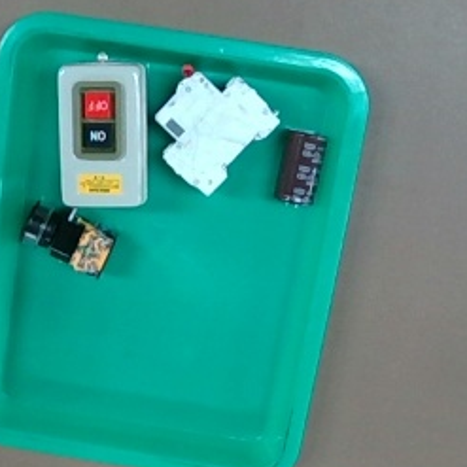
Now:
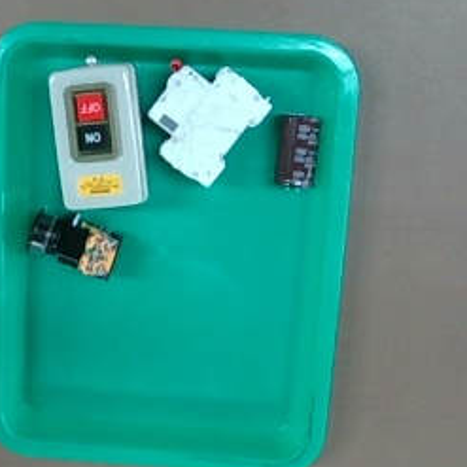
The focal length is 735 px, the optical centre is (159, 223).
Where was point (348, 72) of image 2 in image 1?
[359, 94]
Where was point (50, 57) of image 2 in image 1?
[61, 49]
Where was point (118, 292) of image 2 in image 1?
[107, 290]
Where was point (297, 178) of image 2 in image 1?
[298, 195]
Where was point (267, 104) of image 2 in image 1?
[275, 119]
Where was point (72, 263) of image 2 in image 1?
[64, 258]
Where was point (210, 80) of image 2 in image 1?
[221, 89]
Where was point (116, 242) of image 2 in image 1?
[110, 241]
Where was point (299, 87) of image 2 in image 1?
[308, 104]
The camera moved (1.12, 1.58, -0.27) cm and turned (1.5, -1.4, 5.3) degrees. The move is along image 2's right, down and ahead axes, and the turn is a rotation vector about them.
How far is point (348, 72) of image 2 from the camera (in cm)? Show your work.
Same point in image 1: (359, 94)
Lens distortion: small
With the camera's turn undone = (359, 94) rotated by (-1.5, 1.4, -5.3) degrees = (365, 94)
Parallax in y = 94 − 72 = 22 px
Pixels from centre = 94 − 223 = -129 px
Depth = (focal length × move down − pixels from centre × move ahead) ÷ parallax = (735 × 1.58 − (-129) × (-0.27)) ÷ 22 = (1161.3 − 34.83) ÷ 22 = 1126.47 ÷ 22 = 51.2 cm
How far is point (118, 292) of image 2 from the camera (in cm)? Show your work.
Same point in image 1: (107, 290)
Lens distortion: small
With the camera's turn undone = (107, 290) rotated by (-1.5, 1.4, -5.3) degrees = (132, 313)
Parallax in y = 313 − 292 = 21 px
Pixels from centre = 313 − 223 = 90 px
Depth = (focal length × move down − pixels from centre × move ahead) ÷ parallax = (735 × 1.58 − 90 × (-0.27)) ÷ 21 = (1161.3 − (-24.3)) ÷ 21 = 1185.6 ÷ 21 = 56.5 cm
